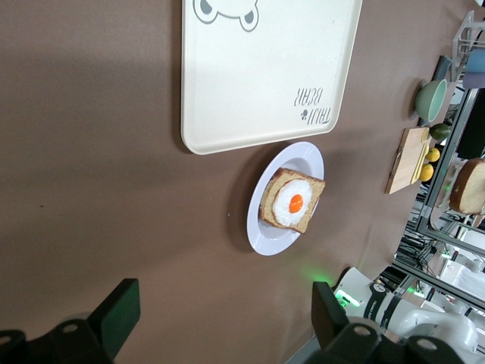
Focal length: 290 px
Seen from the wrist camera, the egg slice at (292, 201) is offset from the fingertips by 9 cm right.
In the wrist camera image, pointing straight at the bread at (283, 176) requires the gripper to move up.
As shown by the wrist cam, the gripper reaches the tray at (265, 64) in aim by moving up.
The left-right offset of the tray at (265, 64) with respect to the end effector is 4 cm right.
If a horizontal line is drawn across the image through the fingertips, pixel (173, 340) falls below it.
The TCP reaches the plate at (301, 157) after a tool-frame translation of 11 cm right, 8 cm up and 37 cm forward.
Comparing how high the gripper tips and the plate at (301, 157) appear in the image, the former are lower.
